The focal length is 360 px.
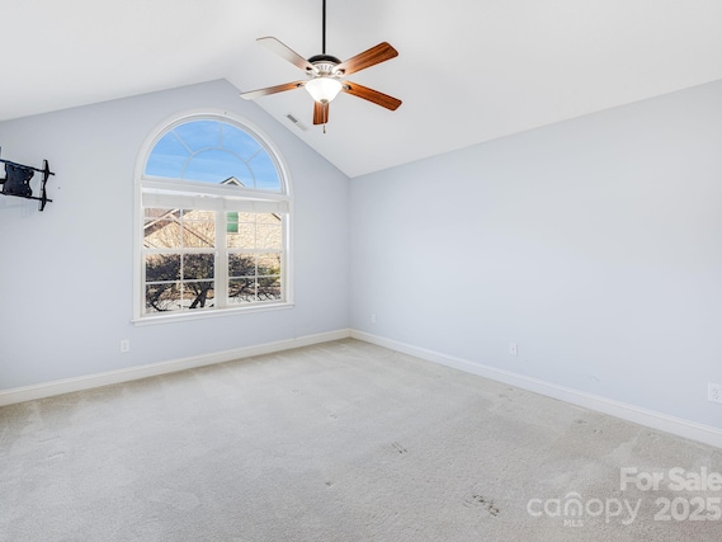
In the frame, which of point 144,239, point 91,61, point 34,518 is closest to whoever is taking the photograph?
point 34,518

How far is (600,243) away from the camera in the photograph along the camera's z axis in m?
3.04

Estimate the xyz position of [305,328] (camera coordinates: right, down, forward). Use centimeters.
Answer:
(-78, 79, 498)

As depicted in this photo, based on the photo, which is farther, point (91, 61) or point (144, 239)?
point (144, 239)

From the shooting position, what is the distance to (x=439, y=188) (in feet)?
13.9

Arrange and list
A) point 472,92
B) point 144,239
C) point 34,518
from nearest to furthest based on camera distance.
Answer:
point 34,518 → point 472,92 → point 144,239

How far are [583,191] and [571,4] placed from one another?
4.60ft

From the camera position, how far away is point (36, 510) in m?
1.75

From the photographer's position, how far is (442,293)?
13.9ft

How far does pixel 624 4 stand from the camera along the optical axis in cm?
220

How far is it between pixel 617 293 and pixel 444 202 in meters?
1.90

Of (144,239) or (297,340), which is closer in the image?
(144,239)

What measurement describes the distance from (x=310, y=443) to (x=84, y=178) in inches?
125

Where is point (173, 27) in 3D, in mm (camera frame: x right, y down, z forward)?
(-1404, -1817, 2632)

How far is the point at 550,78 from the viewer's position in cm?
284

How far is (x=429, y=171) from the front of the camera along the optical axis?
14.2 ft

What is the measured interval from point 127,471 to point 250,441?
74cm

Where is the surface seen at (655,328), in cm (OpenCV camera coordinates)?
(218, 42, 279)

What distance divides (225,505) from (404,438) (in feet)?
4.06

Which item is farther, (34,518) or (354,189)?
(354,189)

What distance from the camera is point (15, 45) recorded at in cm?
206

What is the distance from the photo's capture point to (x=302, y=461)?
7.41 ft

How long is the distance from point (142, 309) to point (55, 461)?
5.99 feet
